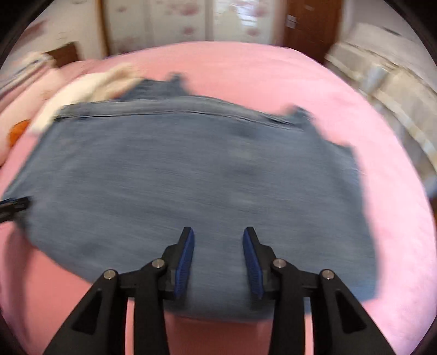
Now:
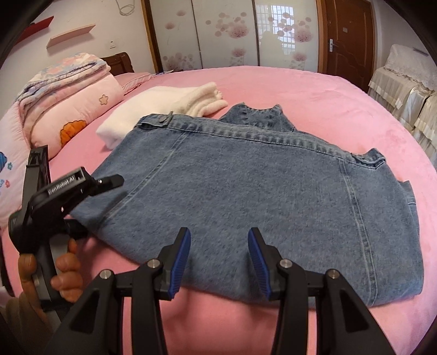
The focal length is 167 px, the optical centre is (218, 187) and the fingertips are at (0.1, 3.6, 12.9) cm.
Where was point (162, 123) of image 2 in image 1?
[68, 113]
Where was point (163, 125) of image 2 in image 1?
[69, 115]
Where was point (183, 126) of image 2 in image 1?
[81, 113]
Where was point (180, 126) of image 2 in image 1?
[79, 114]
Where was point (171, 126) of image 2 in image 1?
[75, 115]
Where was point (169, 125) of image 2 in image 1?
[73, 114]
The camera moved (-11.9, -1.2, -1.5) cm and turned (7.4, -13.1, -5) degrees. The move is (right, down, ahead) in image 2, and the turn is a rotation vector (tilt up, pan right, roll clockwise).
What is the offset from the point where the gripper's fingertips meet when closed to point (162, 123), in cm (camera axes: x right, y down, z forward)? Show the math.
Same point in image 1: (68, 113)
Lens distortion: too large to triangulate
Depth ≈ 29.2 cm
Right of the camera ≈ -10.9 cm
Down from the camera ≈ -12.4 cm
Offset = (right, down, depth) − fingertips = (-10.9, -12.4, 29.2) − (0.1, 3.6, 12.9) = (-11.0, -16.0, 16.3) cm
Would closing now pinch that exact spot? no
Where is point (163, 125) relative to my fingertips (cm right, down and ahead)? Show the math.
Same point in image 1: (69, 115)
Lens distortion: too large to triangulate
Depth ≈ 28.9 cm
Right of the camera ≈ -10.6 cm
Down from the camera ≈ -11.9 cm
Offset = (right, down, depth) − fingertips = (-10.6, -11.9, 28.9) − (0.1, 3.6, 12.9) = (-10.7, -15.5, 16.0) cm
Would closing now pinch that exact spot? no
